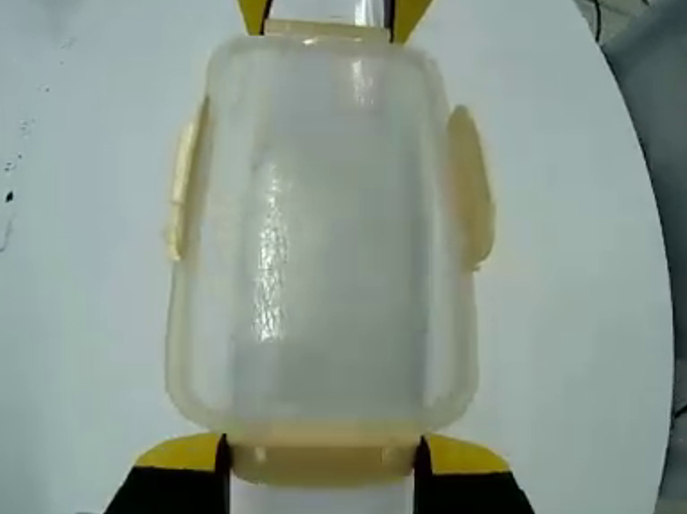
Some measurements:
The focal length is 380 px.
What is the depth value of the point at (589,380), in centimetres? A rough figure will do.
21 centimetres.
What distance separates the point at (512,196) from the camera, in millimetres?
247 millimetres.
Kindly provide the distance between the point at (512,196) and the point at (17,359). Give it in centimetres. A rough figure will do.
41 centimetres.
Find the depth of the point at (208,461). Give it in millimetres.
84 millimetres.
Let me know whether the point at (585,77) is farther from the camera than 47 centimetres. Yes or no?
No.
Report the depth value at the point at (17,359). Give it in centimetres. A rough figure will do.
22 centimetres.
